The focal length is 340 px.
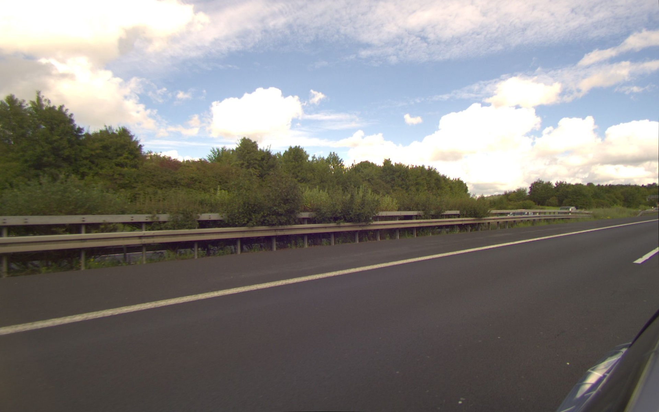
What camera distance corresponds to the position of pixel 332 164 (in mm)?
56699

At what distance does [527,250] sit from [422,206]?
597 cm

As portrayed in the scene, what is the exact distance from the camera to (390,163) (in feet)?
228

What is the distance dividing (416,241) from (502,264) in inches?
194

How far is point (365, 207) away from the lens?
13.1m

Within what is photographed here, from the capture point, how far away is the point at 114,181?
30184 millimetres

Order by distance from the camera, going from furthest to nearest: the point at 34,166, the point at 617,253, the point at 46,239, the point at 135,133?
the point at 135,133 > the point at 34,166 > the point at 617,253 > the point at 46,239

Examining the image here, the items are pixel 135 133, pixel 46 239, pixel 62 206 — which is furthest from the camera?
pixel 135 133

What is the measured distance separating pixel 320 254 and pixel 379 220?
5946 mm

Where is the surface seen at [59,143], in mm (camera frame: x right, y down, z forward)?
(-21097, -4461, 27072)

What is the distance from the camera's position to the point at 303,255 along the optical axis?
9.23 metres

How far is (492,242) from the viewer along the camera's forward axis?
12.8 metres

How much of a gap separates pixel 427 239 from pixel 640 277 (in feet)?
24.3

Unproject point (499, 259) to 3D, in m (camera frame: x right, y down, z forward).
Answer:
(4.69, 1.48, 9.16)

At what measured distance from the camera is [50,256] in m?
8.95

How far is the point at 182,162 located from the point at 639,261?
1521 inches

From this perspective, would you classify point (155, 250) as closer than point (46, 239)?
No

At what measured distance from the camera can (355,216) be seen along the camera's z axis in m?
13.4

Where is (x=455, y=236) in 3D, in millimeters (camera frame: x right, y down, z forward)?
(5780, 1480, 15099)

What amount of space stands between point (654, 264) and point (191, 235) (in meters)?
12.0

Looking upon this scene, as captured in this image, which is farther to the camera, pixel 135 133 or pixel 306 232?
pixel 135 133

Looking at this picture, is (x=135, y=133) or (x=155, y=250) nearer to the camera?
(x=155, y=250)

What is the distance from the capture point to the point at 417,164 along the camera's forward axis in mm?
73115
